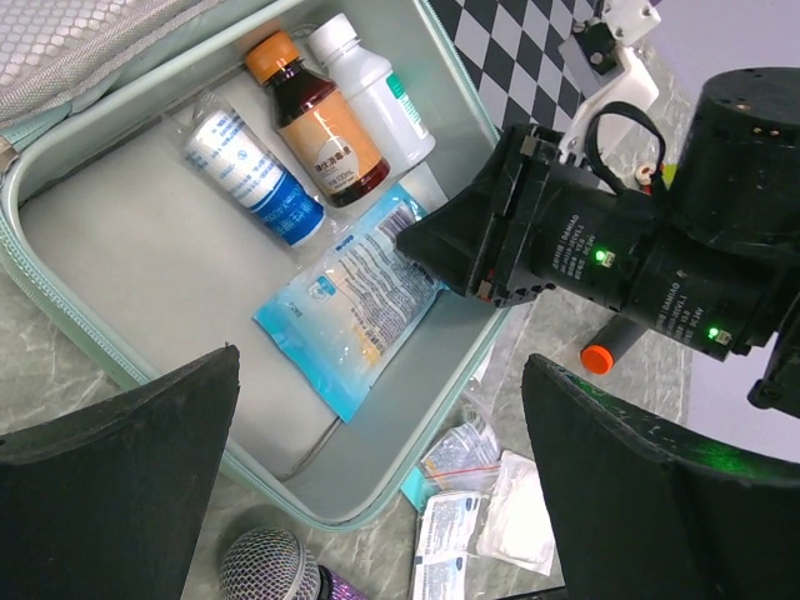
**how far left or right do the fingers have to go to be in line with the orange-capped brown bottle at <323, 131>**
0.040 m to the left, more or less.

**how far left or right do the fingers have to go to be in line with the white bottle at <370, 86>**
0.014 m to the left, more or less.

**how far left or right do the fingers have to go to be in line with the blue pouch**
0.032 m to the left, more or less.

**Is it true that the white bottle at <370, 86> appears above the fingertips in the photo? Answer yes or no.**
Yes.

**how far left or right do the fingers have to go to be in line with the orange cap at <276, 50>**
0.064 m to the left, more or less.

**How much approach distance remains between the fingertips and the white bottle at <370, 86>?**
Roughly 0.212 m ahead of the tips.

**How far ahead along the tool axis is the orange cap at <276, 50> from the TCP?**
I'd say 0.196 m.

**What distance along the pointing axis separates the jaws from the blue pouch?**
0.115 m in the pointing direction.

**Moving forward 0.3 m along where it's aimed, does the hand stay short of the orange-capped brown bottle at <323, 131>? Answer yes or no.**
No.

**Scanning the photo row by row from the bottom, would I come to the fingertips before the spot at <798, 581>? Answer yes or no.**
No.

